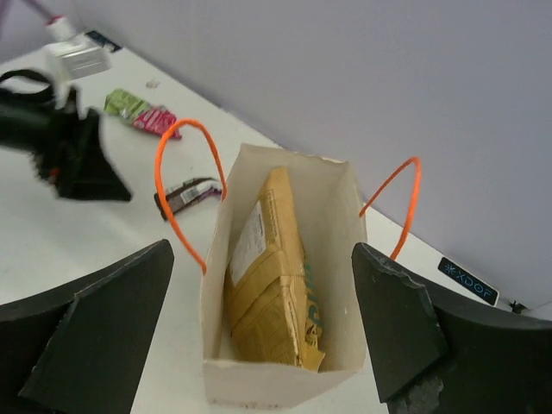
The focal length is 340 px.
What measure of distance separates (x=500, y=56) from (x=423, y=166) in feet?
0.630

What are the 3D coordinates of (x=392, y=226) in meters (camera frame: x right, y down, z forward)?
(0.223, 0.027, 0.647)

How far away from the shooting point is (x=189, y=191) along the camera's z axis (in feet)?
1.921

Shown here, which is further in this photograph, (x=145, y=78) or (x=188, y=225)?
(x=145, y=78)

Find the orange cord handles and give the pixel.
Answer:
[159, 165]

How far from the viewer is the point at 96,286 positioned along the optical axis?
91 millimetres

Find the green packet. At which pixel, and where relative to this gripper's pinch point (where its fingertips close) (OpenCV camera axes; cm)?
[125,103], offset (-30.4, -23.9, 54.2)

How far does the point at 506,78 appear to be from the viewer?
15.89 inches

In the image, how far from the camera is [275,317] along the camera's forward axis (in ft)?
1.019

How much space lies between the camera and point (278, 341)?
11.82 inches

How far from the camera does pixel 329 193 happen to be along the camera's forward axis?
0.382 metres

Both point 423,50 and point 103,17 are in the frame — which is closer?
point 423,50

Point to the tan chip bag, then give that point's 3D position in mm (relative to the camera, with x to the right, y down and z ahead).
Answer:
(272, 259), at (-3, 44, 315)

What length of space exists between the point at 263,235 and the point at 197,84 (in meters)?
0.558

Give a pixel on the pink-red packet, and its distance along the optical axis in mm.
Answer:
(159, 120), 679 mm

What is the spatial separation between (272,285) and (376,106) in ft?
1.182

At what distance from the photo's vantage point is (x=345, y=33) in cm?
48.9

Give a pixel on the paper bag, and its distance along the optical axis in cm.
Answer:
(284, 375), 25.4 cm

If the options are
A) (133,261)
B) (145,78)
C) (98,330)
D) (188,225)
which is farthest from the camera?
(145,78)

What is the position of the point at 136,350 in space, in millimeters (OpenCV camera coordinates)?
(-47, 46, 112)

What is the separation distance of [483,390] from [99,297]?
9.0cm

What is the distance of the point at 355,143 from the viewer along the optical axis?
0.605m
